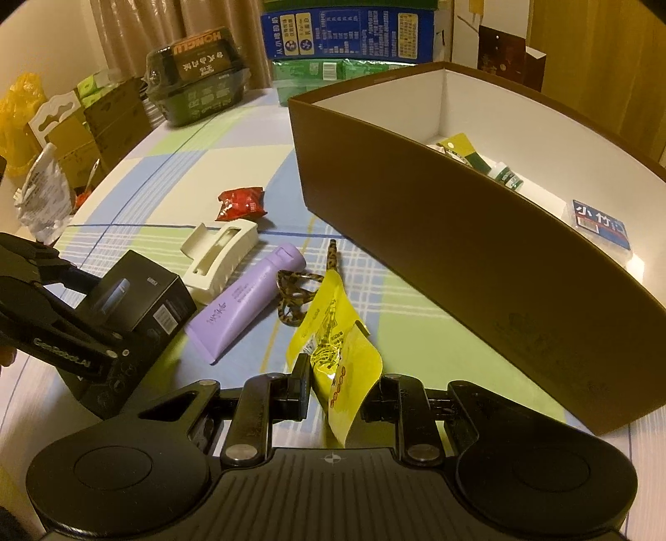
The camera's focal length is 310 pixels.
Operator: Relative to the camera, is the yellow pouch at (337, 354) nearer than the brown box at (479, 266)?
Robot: Yes.
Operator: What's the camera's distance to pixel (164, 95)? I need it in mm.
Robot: 423
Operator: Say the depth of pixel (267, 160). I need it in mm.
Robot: 380
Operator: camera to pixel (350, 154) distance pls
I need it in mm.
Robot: 202
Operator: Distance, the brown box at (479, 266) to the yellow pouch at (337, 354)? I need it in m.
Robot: 0.108
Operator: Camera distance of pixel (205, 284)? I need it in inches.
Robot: 9.1
